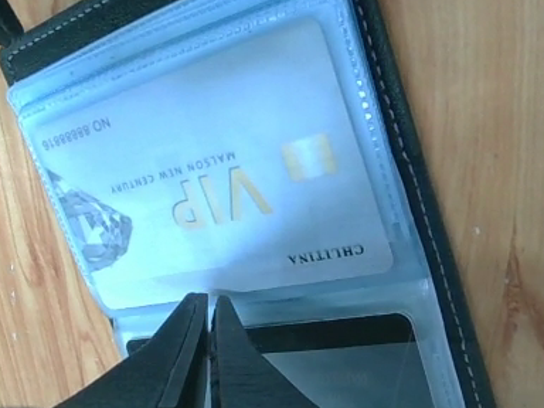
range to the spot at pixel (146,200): 15.2 cm
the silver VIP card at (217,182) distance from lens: 14.2 cm
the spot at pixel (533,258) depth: 12.7 cm
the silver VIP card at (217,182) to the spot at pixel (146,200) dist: 2.2 cm
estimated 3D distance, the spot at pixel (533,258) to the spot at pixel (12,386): 18.5 cm
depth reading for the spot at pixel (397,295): 13.3 cm
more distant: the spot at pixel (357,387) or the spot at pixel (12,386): the spot at pixel (12,386)
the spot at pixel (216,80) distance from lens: 13.3 cm
